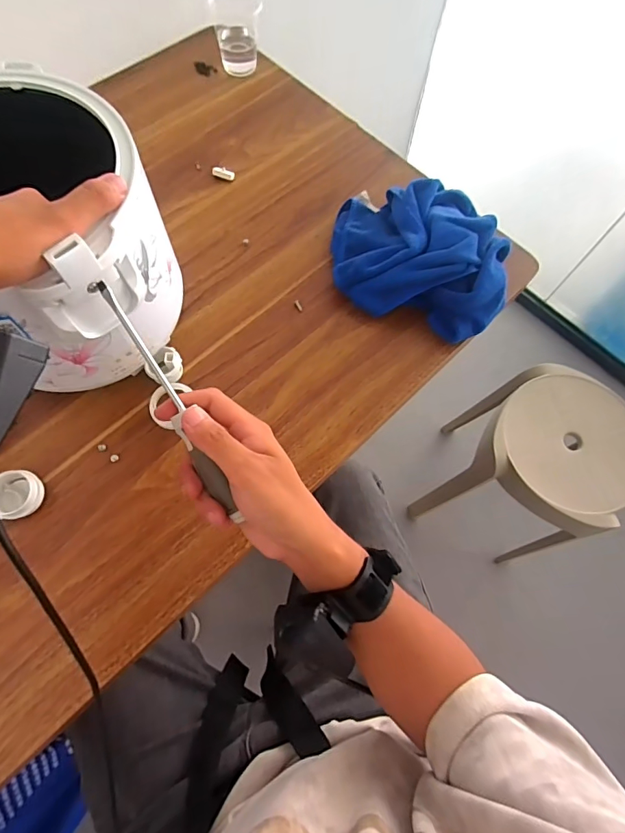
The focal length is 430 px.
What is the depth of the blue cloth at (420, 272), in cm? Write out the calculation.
Edges: (330, 249), (511, 249)
True size ≈ 19.7 cm
Size in the image = 511 - 330 = 181 px
Depth = focal length · true size / size in the image = 430 · 19.7 / 181 = 46.8 cm
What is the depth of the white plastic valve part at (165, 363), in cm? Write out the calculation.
Edges: (143, 368), (183, 368)
True size ≈ 3.9 cm
Size in the image = 183 - 143 = 40 px
Depth = focal length · true size / size in the image = 430 · 3.9 / 40 = 41.9 cm
